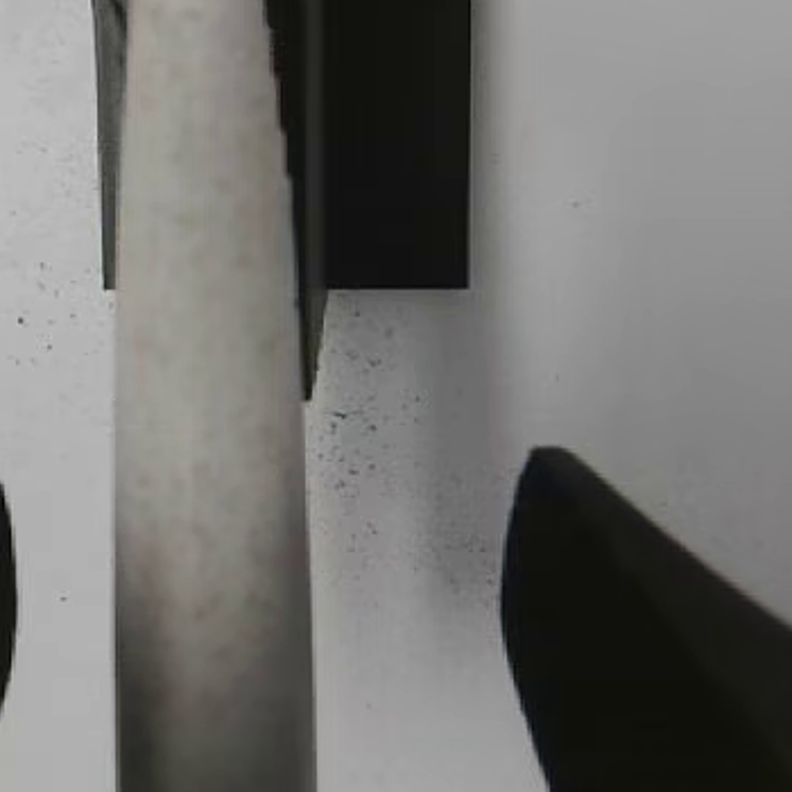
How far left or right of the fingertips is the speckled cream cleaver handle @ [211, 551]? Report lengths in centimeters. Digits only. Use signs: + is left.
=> +0.5
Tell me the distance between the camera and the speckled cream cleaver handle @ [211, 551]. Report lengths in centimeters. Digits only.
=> 10.0
